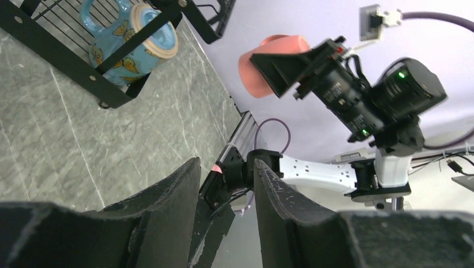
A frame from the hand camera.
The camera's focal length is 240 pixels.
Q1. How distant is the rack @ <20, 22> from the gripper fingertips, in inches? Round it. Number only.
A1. 13

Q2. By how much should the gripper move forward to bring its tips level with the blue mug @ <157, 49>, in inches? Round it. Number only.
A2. 9

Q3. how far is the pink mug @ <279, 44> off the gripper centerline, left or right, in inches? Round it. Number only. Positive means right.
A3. 3

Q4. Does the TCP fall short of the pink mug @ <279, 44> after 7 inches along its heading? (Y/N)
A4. Y.

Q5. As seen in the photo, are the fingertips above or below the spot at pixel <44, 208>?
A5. Above.

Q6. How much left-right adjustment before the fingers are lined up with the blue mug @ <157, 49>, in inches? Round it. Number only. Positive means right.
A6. -4

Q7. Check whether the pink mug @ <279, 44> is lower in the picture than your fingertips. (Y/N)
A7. N.

